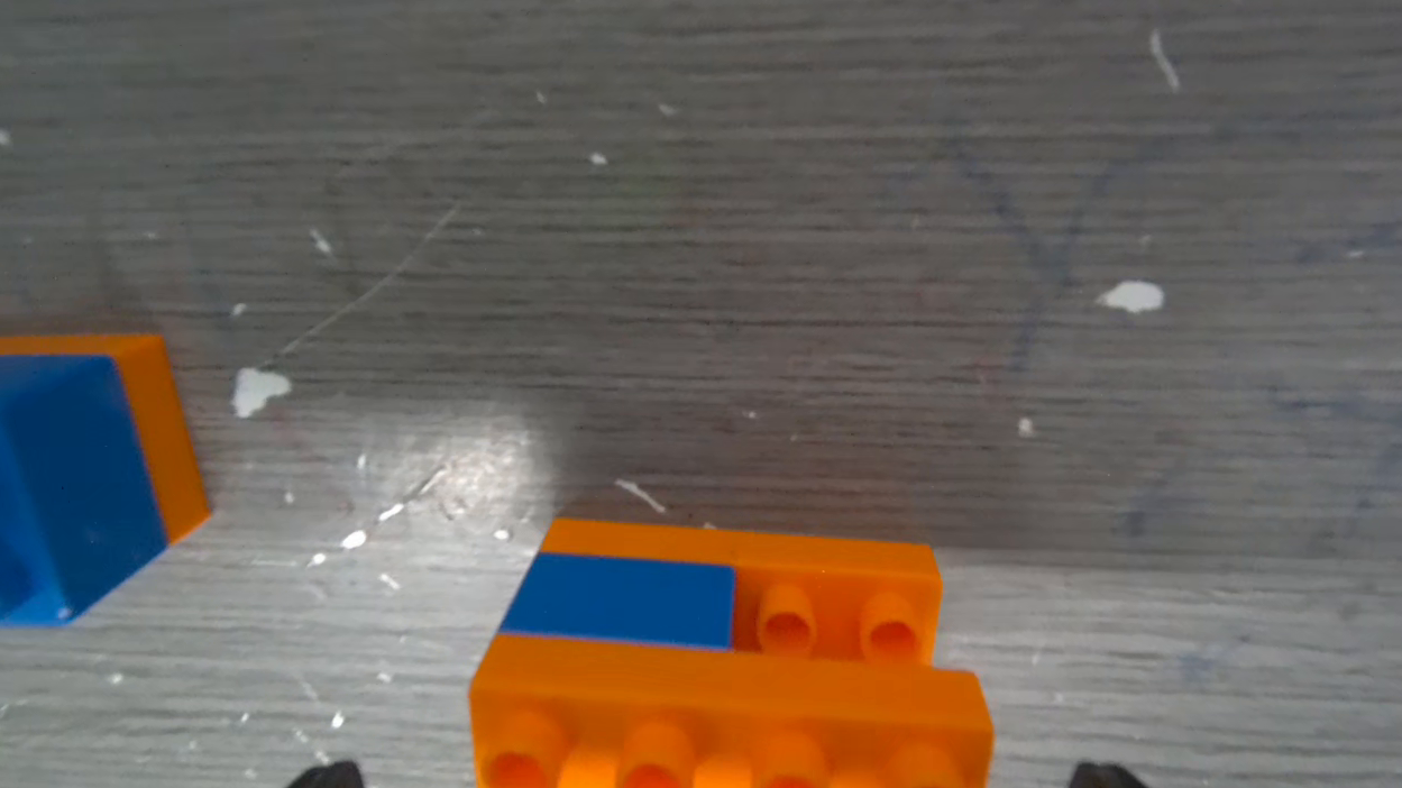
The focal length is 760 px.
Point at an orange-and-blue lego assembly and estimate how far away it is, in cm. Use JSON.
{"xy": [763, 775], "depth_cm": 8.4}
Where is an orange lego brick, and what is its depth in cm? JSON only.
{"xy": [831, 597], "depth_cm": 10.9}
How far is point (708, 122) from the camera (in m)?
0.103
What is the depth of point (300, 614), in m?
0.135
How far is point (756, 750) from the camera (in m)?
0.085
